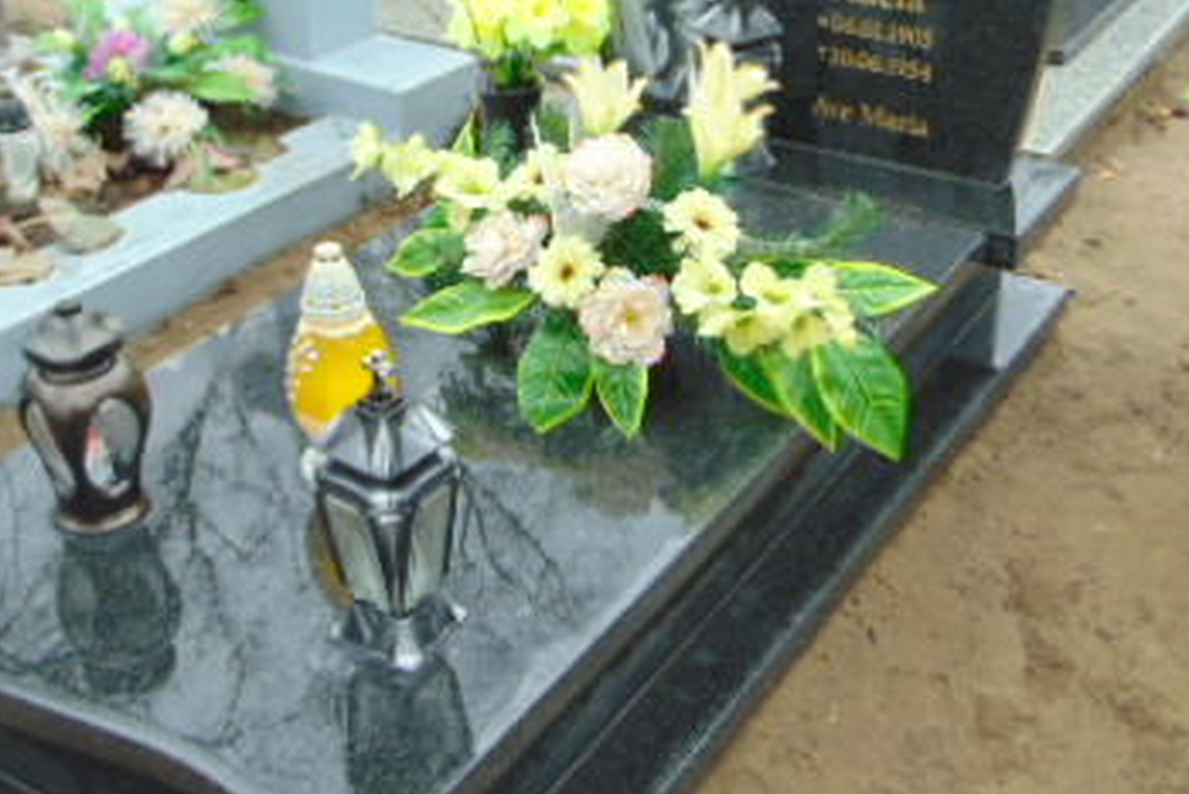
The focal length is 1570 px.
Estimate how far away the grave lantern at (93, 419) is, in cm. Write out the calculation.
Opposite edges: (50, 311), (131, 522)
Actual span ≈ 22.5 cm
Span in pixels = sqrt((131 - 50)^2 + (522 - 311)^2) = 226 px
Depth = focal length * actual span / span in pixels = 1570 * 22.5 / 226 = 156.3 cm
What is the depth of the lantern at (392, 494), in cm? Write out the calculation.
Opposite edges: (366, 361), (431, 655)
Actual span ≈ 26.6 cm
Span in pixels = sqrt((431 - 366)^2 + (655 - 361)^2) = 301 px
Depth = focal length * actual span / span in pixels = 1570 * 26.6 / 301 = 138.7 cm
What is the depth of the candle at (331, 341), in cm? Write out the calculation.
Opposite edges: (344, 249), (307, 440)
Actual span ≈ 22.6 cm
Span in pixels = sqrt((344 - 307)^2 + (440 - 249)^2) = 195 px
Depth = focal length * actual span / span in pixels = 1570 * 22.6 / 195 = 182.0 cm
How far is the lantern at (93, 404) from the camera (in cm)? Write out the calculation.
Opposite edges: (50, 311), (131, 522)
Actual span ≈ 22.5 cm
Span in pixels = sqrt((131 - 50)^2 + (522 - 311)^2) = 226 px
Depth = focal length * actual span / span in pixels = 1570 * 22.5 / 226 = 156.3 cm
